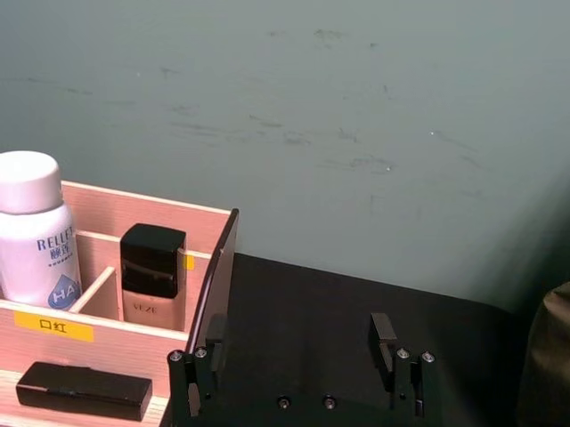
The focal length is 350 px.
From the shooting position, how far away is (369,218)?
458mm

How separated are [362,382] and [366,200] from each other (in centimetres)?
21.6

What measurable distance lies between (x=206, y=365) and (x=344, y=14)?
36.2 centimetres

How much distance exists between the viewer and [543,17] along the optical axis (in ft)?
1.127

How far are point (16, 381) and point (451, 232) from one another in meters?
0.463

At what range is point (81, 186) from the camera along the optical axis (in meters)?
0.299

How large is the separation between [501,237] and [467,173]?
0.341 ft

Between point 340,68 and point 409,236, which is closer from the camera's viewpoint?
point 340,68

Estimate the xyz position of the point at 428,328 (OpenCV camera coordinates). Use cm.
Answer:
(17.1, 13.5, 40.9)

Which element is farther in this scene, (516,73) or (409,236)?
(409,236)

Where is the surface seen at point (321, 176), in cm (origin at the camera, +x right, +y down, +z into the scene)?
(4.9, -4.7, 44.1)

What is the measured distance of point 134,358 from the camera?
22.2 cm

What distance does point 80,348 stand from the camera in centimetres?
22.1

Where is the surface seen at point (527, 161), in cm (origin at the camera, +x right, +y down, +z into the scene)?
(28.6, -6.1, 40.5)

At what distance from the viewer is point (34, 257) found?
206 mm

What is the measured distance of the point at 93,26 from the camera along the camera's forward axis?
0.392 meters

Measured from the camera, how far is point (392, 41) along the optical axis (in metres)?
0.367

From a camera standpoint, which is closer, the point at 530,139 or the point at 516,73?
the point at 516,73

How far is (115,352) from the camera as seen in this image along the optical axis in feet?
0.724

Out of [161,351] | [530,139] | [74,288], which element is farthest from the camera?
[530,139]

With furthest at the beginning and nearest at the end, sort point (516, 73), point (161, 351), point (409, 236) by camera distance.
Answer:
point (409, 236) > point (516, 73) > point (161, 351)

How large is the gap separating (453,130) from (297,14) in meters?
0.216

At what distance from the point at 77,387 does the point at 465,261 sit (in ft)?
1.493
